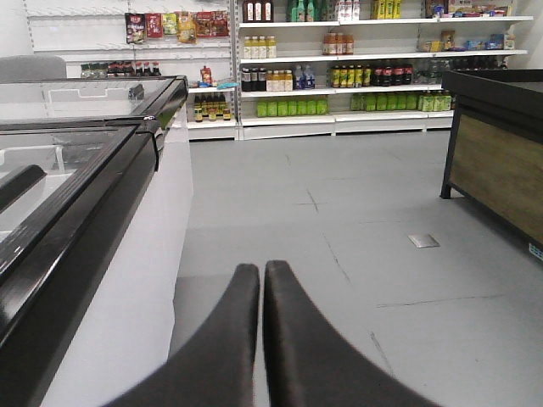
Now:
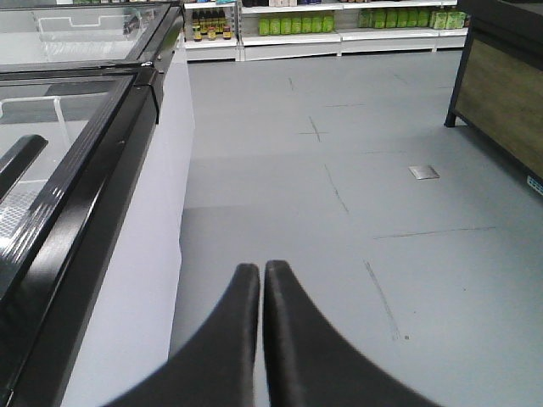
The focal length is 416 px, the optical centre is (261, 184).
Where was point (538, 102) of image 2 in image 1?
[529, 169]
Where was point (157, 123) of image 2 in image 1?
[156, 169]
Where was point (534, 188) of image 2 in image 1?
[536, 256]
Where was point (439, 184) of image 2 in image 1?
[440, 252]
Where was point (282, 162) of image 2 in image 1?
[281, 231]
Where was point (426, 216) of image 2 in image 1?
[429, 284]
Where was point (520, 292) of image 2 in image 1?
[534, 362]
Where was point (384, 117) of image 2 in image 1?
[380, 189]
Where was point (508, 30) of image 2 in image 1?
[493, 103]
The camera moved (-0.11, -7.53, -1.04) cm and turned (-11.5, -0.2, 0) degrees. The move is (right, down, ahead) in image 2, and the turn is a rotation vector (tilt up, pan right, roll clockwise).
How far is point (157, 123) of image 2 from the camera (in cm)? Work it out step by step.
Match in image 1: (156, 169)
Lens distortion: small
With the camera's turn undone = (156, 169) rotated by (11.5, 0.2, 0) degrees = (155, 84)
Shift in y = 84 - 123 = -39 px
Pixels from centre = 84 - 184 = -100 px
Depth = (focal length * move down - pixels from centre * move ahead) / shift = (416 * (-7.53) - (-100) * (-1.04)) / (-39) = (-3132.48 - 104) / (-39) = -3236.48 / (-39) = 83.0 cm
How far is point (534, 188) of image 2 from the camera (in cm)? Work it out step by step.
Match in image 1: (536, 256)
Lens distortion: small
With the camera's turn undone = (536, 256) rotated by (11.5, 0.2, 0) degrees = (534, 172)
Shift in y = 172 - 188 = -16 px
Pixels from centre = 172 - 184 = -12 px
Depth = (focal length * move down - pixels from centre * move ahead) / shift = (416 * (-7.53) - (-12) * (-1.04)) / (-16) = (-3132.48 - 12.48) / (-16) = -3144.96 / (-16) = 196.6 cm
